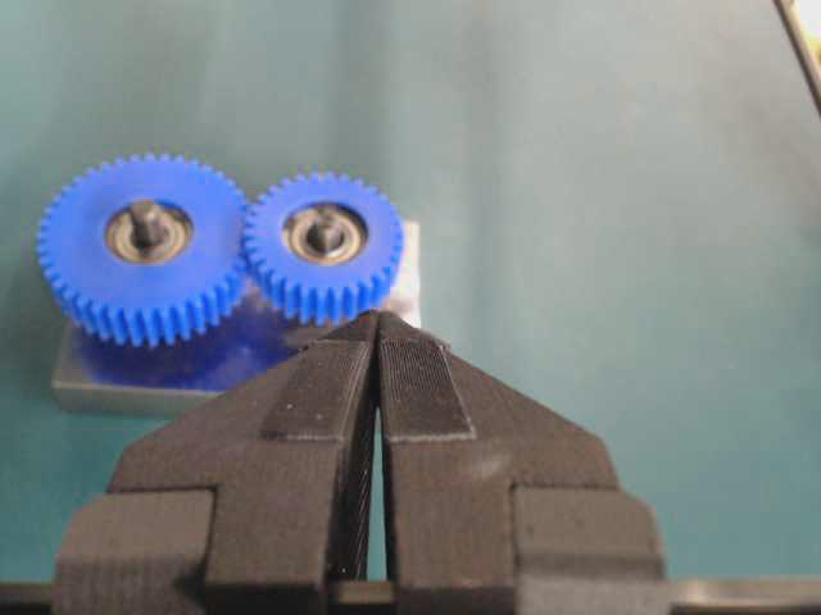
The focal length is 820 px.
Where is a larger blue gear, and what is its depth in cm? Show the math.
Pixel: (123, 301)
Endpoints: (37, 248), (240, 252)
Size in the image = √((240 - 37)² + (252 - 248)²) = 203 px
Real size ≈ 7.5 cm
Depth = focal length × real size / size in the image = 820 × 7.5 / 203 = 30.3 cm
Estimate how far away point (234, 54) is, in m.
0.47
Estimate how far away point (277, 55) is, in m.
0.47
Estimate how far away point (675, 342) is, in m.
0.39
